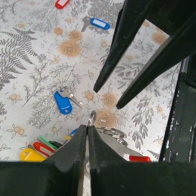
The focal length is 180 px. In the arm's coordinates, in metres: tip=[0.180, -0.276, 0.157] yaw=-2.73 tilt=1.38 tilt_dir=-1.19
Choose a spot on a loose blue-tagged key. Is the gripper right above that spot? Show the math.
Loose blue-tagged key: pixel (63, 102)
Spot straight below the gripper: (75, 162)
Offset right in the picture ≈ -0.024 m
Offset up in the picture ≈ 0.101 m
Picture right, in the arm's axes = (cos(yaw), sin(yaw)) = (cos(-2.73), sin(-2.73)) = (-0.916, -0.400)
Picture up, in the arm's axes = (-sin(yaw), cos(yaw)) = (0.400, -0.916)
Move = offset right · picture right + offset up · picture up = -0.024 · (-0.916, -0.400) + 0.101 · (0.400, -0.916) = (0.062, -0.083) m
New position = tip + move = (0.180, -0.276) + (0.062, -0.083) = (0.242, -0.359) m
Length of the move = √(0.062² + (-0.083)²) = 0.104 m
Lined up (within 0.02 m)? 0.104 ≥ 0.02, so no
